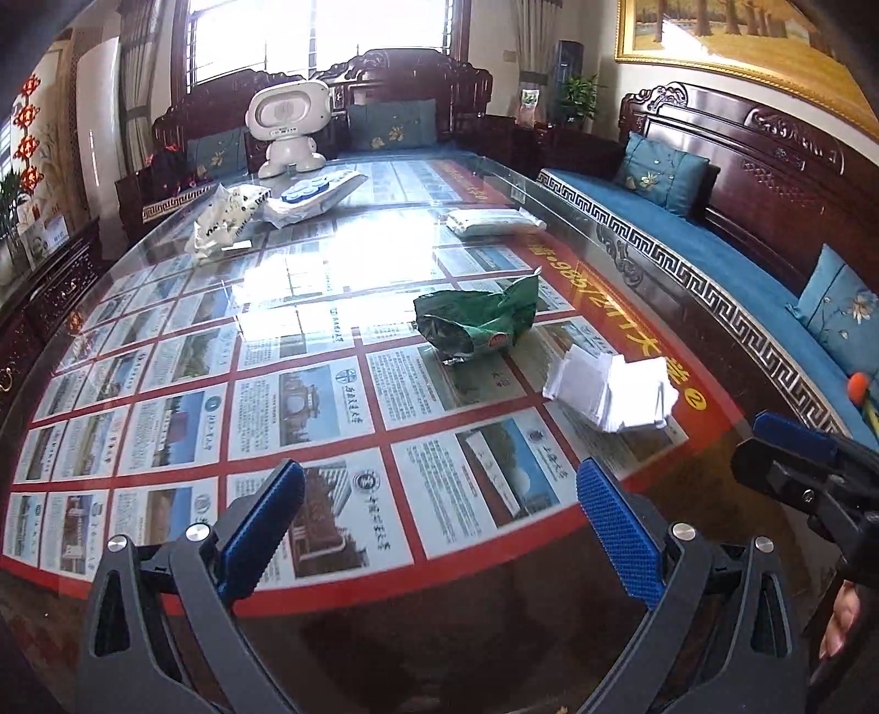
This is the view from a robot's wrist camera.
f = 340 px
> I'd like the real length of the torn green snack bag @ x=465, y=323, please.
A. 3.5in B. 7.5in C. 1.6in D. 16.2in
A
